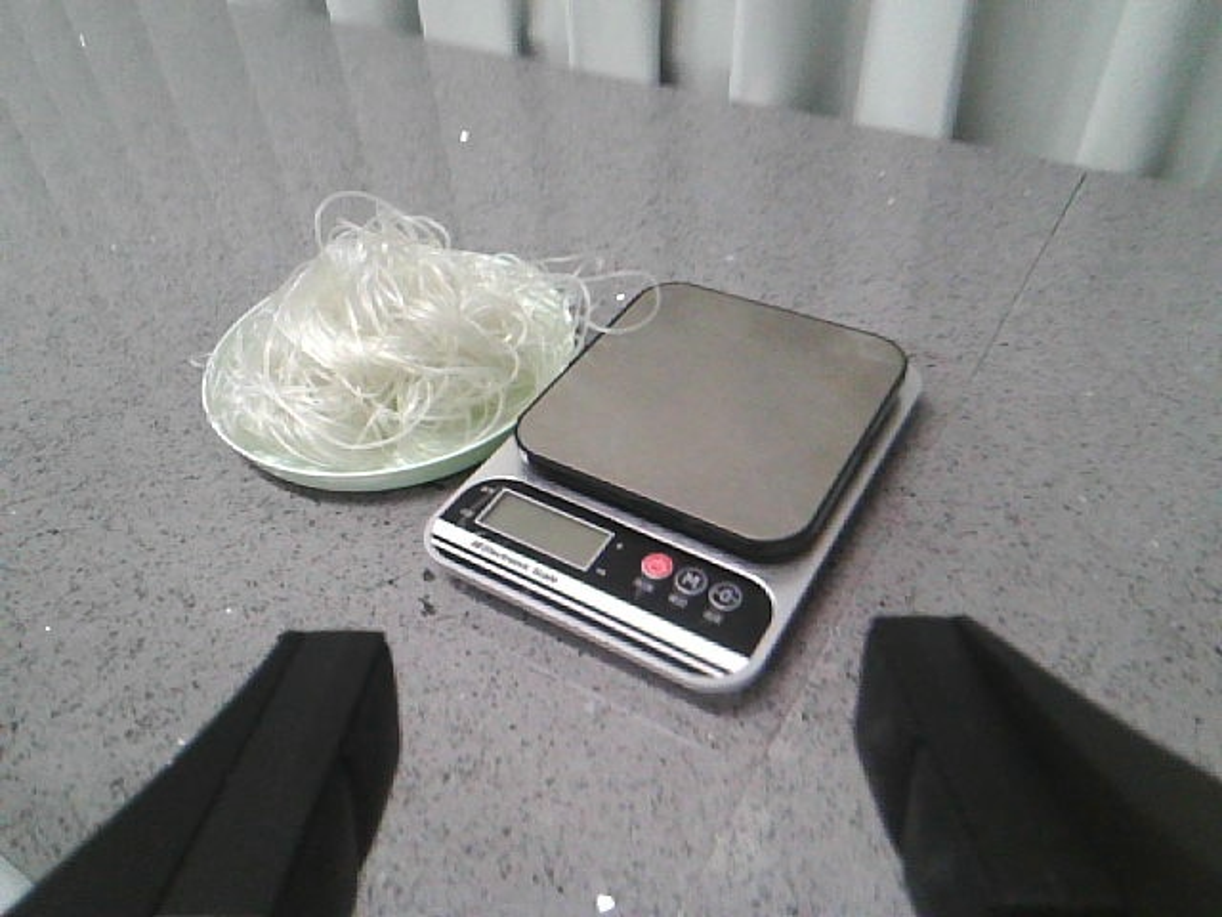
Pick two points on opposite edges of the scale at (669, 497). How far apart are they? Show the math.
True size ≈ 14.1 cm
Edges: (548, 388), (831, 546)
Size in the image = √((831 - 548)² + (546 - 388)²) = 324 px
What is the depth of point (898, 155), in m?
0.643
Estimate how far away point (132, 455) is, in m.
0.458
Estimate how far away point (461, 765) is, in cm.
32.7
